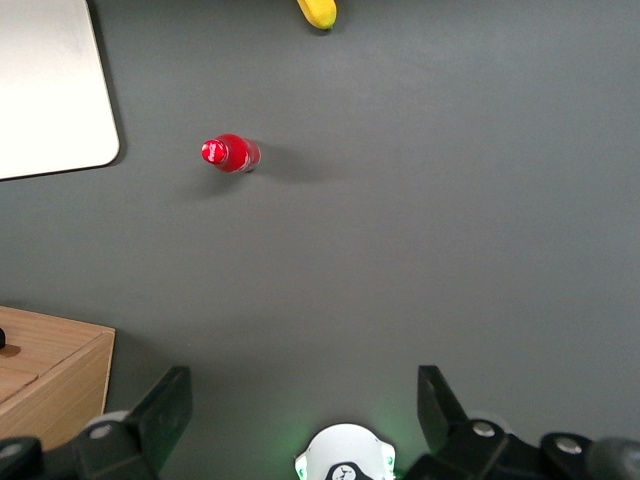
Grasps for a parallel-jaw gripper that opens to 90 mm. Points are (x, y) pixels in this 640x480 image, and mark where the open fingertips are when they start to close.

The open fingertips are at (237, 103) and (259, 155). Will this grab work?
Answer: No

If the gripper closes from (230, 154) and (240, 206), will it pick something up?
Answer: No

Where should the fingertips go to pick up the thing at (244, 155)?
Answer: [[219, 124], [228, 178]]

